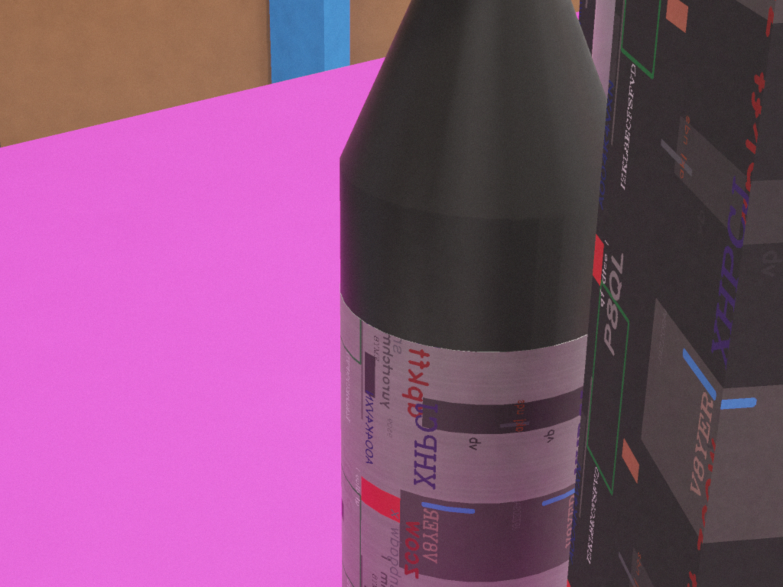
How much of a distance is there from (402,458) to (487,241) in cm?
6.8

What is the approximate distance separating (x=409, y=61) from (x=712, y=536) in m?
0.175

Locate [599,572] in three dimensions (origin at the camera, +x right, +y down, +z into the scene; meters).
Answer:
(0.035, 0.047, 0.225)

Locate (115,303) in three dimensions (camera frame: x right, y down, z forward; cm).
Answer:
(-14.4, 0.5, 69.3)

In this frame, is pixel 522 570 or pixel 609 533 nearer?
pixel 609 533

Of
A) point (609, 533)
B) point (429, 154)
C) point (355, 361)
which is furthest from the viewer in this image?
point (355, 361)

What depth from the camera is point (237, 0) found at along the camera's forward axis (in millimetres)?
2789

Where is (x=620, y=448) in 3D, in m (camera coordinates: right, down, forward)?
(0.036, 0.024, 0.210)

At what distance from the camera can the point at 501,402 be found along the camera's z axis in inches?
13.21

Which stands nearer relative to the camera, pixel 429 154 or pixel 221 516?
pixel 429 154

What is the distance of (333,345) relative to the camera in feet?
2.141

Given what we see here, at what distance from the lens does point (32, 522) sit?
0.518 m

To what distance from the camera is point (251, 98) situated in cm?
101.4

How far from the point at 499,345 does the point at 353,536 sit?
8.4 cm

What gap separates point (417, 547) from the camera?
35.9 cm

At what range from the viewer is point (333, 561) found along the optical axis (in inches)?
19.58

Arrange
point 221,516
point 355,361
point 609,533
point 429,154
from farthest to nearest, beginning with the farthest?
point 221,516
point 355,361
point 429,154
point 609,533

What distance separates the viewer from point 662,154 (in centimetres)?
18.3

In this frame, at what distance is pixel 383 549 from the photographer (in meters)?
0.367

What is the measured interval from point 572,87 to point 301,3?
2.406 metres

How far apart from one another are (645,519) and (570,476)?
0.516 ft

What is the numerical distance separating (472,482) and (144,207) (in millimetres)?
508

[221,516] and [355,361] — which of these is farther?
[221,516]
